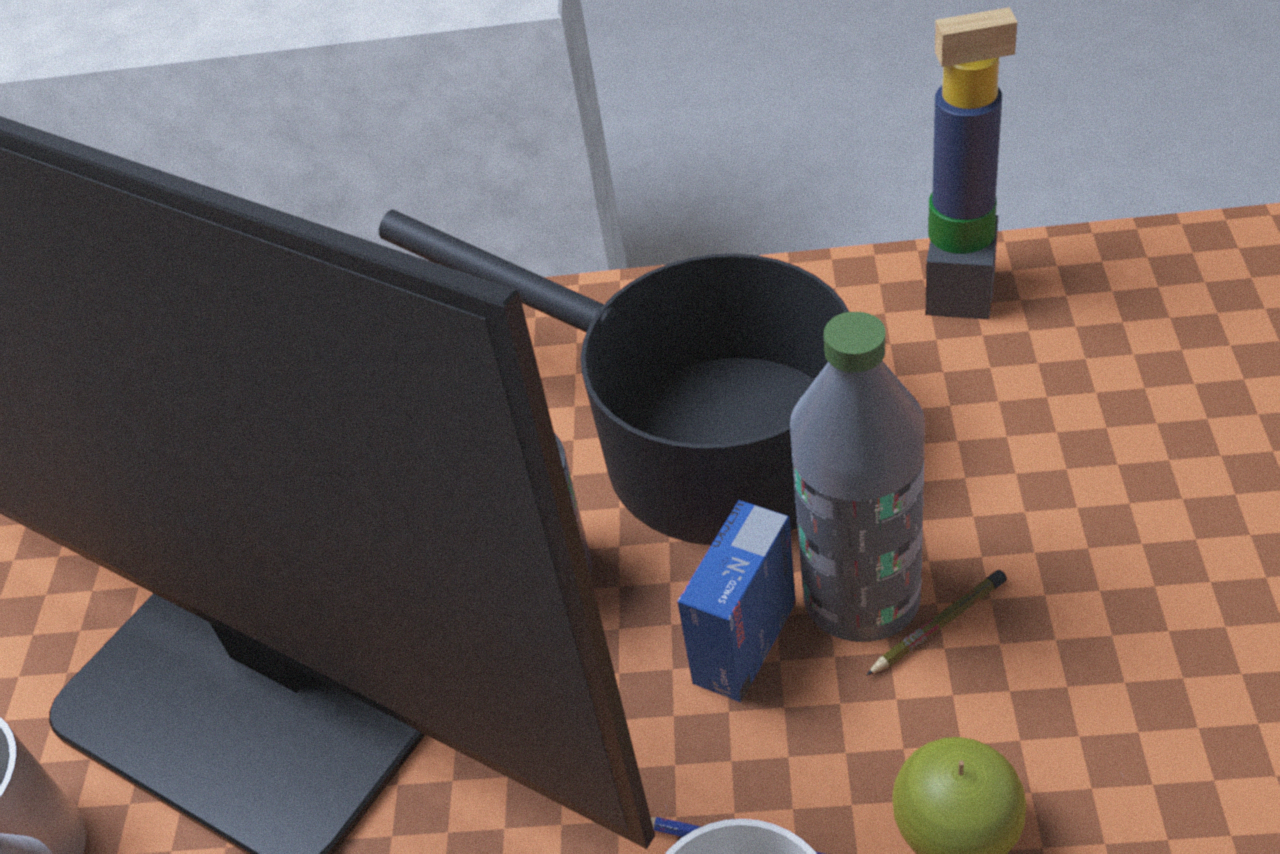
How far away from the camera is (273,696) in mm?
868

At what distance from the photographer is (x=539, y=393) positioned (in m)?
0.48

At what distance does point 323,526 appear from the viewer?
0.64 metres

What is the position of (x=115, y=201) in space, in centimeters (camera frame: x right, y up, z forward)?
(-19.1, 8.2, 53.3)

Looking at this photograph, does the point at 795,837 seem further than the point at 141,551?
No

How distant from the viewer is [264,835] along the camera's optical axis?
0.81 metres

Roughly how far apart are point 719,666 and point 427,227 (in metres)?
0.36

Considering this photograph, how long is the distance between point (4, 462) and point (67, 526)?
5.1 cm

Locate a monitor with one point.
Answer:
(294, 505)

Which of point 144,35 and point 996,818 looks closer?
point 996,818

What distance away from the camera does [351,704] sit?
2.811 feet

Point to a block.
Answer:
(960, 282)

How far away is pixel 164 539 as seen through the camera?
0.77 meters

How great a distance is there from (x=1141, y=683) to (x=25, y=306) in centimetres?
60.6

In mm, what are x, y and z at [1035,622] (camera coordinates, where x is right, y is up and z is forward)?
(229, -113, 847)

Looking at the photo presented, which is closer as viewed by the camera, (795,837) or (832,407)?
(795,837)

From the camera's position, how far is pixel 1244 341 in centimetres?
97.5

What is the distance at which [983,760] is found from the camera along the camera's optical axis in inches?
28.64

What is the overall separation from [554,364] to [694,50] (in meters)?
2.04
